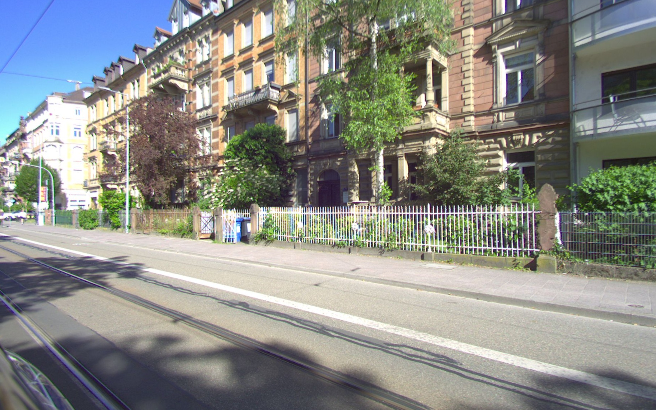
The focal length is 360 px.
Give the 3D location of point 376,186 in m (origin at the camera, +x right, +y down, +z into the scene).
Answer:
(2.10, -0.77, 15.56)

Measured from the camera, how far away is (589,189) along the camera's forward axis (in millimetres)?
9926

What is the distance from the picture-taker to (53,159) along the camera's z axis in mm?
58595

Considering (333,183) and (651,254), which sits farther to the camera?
(333,183)

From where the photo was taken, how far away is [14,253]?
43.4 feet

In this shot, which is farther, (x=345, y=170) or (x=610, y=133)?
(x=345, y=170)

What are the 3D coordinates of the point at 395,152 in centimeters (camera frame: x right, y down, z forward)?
(281, -212, 1506)

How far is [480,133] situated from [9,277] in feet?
50.5

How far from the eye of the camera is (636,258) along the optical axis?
7.07 m

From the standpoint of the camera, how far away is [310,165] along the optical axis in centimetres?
2060

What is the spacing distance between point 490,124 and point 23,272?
15662mm

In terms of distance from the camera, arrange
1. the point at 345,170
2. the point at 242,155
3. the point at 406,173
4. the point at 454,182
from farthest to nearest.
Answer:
1. the point at 242,155
2. the point at 345,170
3. the point at 406,173
4. the point at 454,182

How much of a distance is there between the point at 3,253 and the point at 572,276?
17537mm

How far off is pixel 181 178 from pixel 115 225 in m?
7.59

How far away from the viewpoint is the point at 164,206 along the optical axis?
930 inches

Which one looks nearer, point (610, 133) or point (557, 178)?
point (610, 133)

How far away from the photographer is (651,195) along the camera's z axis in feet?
30.2

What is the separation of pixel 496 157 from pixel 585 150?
285 centimetres

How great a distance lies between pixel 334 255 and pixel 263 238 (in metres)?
4.20

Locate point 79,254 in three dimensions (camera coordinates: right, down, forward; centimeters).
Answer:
(-860, 167, 1225)

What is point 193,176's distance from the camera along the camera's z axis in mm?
29153

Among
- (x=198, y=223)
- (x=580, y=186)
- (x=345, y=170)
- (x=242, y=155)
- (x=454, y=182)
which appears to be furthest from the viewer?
(x=242, y=155)

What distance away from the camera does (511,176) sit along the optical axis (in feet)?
39.1
